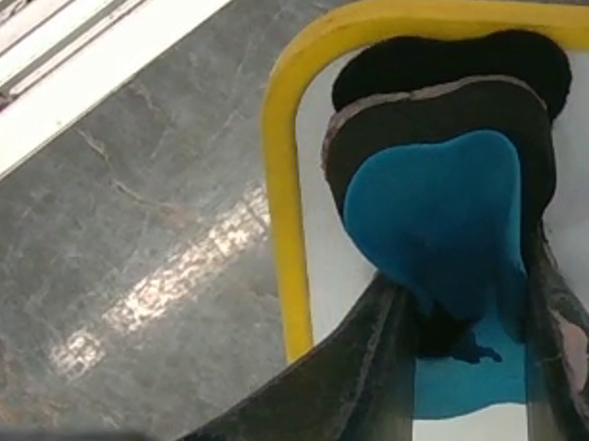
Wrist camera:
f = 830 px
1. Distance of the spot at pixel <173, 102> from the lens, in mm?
It's roughly 338 millimeters from the lens.
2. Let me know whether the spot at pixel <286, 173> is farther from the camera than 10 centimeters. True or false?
True
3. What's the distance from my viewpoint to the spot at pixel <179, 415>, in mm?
Its depth is about 348 millimeters.
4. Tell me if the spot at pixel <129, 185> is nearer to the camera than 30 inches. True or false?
True
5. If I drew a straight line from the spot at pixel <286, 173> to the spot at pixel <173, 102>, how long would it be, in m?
It comes to 0.197 meters.
